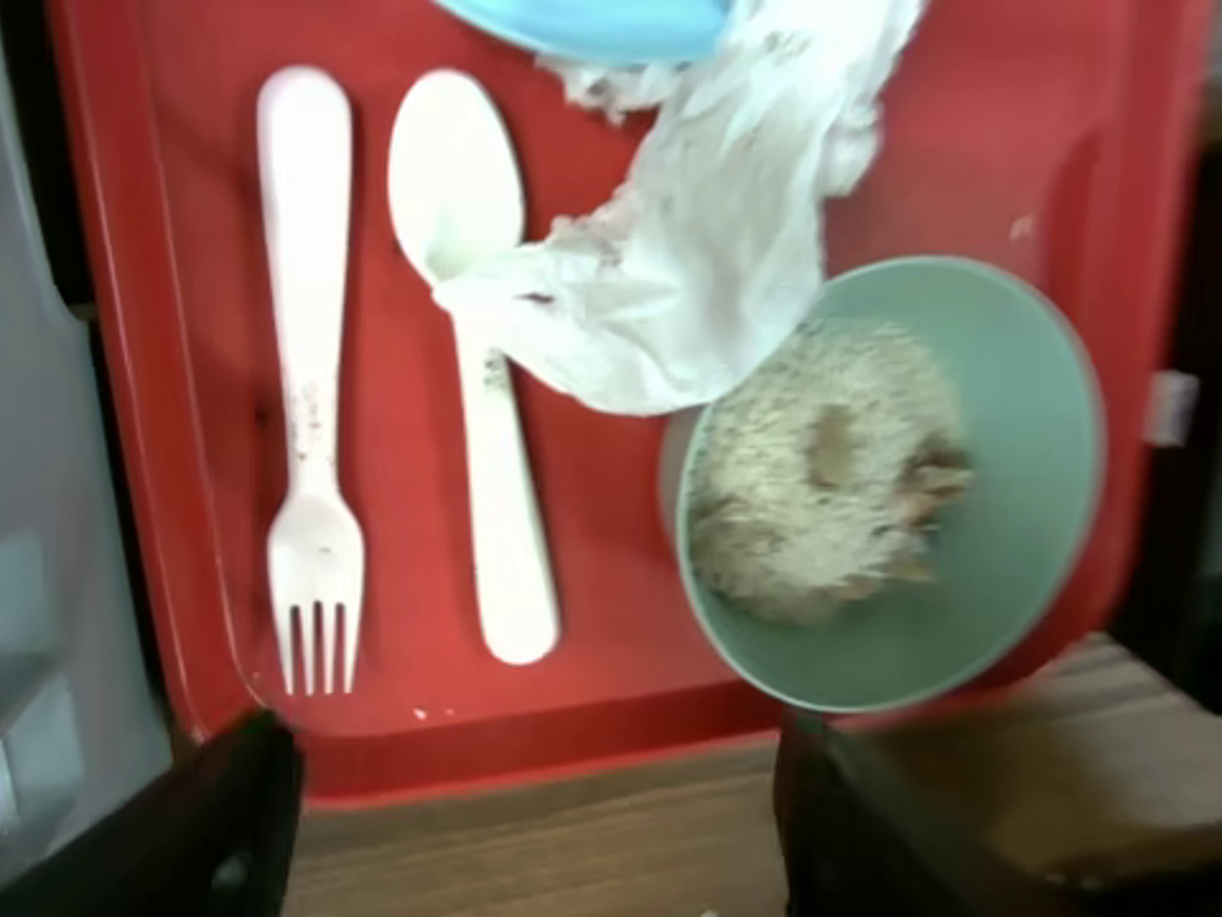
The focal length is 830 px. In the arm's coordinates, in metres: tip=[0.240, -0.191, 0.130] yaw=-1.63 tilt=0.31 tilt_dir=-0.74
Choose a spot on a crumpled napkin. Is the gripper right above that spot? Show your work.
Crumpled napkin: at (703, 217)
Spot straight below the gripper: (434, 474)
Gap right in the picture ≈ 0.052 m
Gap up in the picture ≈ 0.066 m
Picture right, in the arm's axes = (cos(yaw), sin(yaw)) = (cos(-1.63), sin(-1.63)) = (-0.059, -0.998)
Picture up, in the arm's axes = (-sin(yaw), cos(yaw)) = (0.998, -0.059)
Move = gap right · picture right + gap up · picture up = 0.052 · (-0.059, -0.998) + 0.066 · (0.998, -0.059) = (0.063, -0.056) m
Target = tip + move = (0.240, -0.191) + (0.063, -0.056) = (0.303, -0.247) m
Distance to move = √(0.063² + (-0.056)²) = 0.084 m
Lined up (within 0.02 m)? 0.084 ≥ 0.02, so no
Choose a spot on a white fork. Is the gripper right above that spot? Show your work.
White fork: at (306, 383)
Spot straight below the gripper: (434, 474)
Gap right in the picture ≈ -0.033 m
Gap up in the picture ≈ 0.027 m
Picture right, in the arm's axes = (cos(yaw), sin(yaw)) = (cos(-1.63), sin(-1.63)) = (-0.059, -0.998)
Picture up, in the arm's axes = (-sin(yaw), cos(yaw)) = (0.998, -0.059)
Move = gap right · picture right + gap up · picture up = -0.033 · (-0.059, -0.998) + 0.027 · (0.998, -0.059) = (0.029, 0.031) m
Target = tip + move = (0.240, -0.191) + (0.029, 0.031) = (0.269, -0.160) m
Distance to move = √(0.029² + 0.031²) = 0.042 m
Lined up (within 0.02 m)? 0.042 ≥ 0.02, so no
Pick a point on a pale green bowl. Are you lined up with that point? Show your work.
Pale green bowl: at (996, 406)
Spot straight below the gripper: (434, 474)
Gap right in the picture ≈ 0.156 m
Gap up in the picture ≈ 0.020 m
Picture right, in the arm's axes = (cos(yaw), sin(yaw)) = (cos(-1.63), sin(-1.63)) = (-0.059, -0.998)
Picture up, in the arm's axes = (-sin(yaw), cos(yaw)) = (0.998, -0.059)
Move = gap right · picture right + gap up · picture up = 0.156 · (-0.059, -0.998) + 0.020 · (0.998, -0.059) = (0.011, -0.157) m
Target = tip + move = (0.240, -0.191) + (0.011, -0.157) = (0.251, -0.348) m
Distance to move = √(0.011² + (-0.157)²) = 0.157 m
Lined up (within 0.02 m)? 0.157 ≥ 0.02, so no
